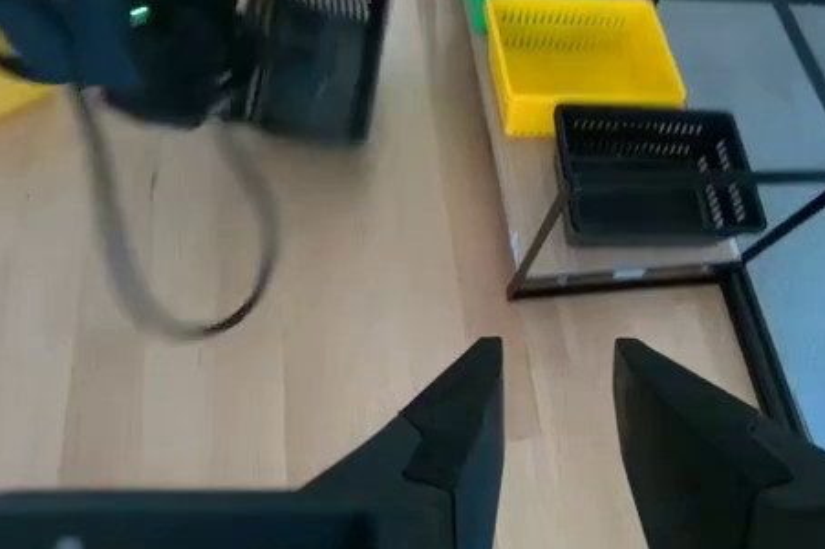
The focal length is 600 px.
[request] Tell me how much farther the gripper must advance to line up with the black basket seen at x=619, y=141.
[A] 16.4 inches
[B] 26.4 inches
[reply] A
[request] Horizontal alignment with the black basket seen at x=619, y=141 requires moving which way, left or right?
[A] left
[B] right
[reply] B
